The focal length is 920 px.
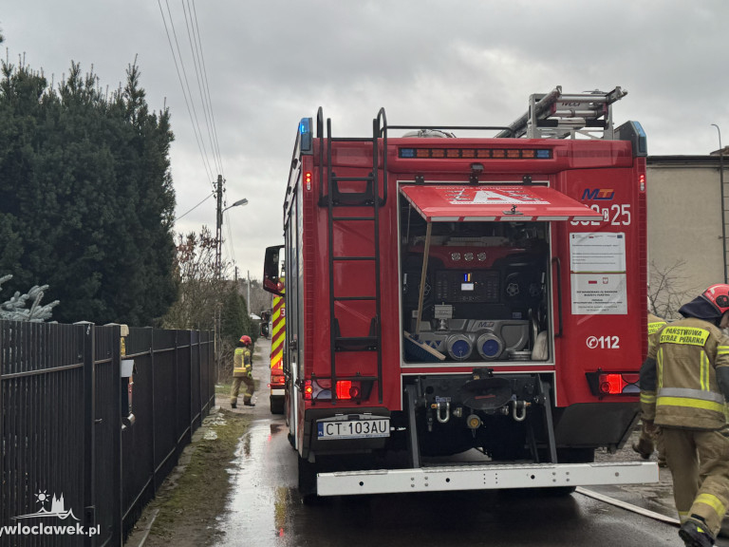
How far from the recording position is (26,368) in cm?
465

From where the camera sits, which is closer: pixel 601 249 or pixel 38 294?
pixel 601 249

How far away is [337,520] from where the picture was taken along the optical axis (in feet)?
26.3

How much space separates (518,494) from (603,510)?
3.87 ft

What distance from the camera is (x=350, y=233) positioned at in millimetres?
7045

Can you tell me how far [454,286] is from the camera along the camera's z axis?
7.92 m

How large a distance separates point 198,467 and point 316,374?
5.05 metres

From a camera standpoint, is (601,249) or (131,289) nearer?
(601,249)

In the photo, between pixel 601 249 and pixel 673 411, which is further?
pixel 601 249

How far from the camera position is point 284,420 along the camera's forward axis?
18383 millimetres

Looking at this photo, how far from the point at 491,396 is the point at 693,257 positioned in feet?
50.6

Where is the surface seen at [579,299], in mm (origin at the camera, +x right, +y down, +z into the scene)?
(1696, 206, 7163)

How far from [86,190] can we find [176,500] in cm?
695

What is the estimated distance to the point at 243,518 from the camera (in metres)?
8.25

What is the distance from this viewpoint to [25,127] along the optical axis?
561 inches

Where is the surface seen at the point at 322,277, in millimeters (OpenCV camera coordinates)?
(-320, 33, 7013)

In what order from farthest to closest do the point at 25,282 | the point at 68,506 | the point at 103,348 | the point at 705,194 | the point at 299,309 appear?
the point at 705,194 → the point at 25,282 → the point at 299,309 → the point at 103,348 → the point at 68,506

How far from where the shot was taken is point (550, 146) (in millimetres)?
7306

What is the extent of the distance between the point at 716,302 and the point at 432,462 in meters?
2.74

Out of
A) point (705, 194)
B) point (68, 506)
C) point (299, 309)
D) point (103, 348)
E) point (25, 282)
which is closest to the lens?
point (68, 506)

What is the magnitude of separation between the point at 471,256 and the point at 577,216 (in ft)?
5.14

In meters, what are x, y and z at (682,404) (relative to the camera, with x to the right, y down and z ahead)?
(2.12, 0.87, 6.02)

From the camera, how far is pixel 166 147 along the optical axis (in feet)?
56.4
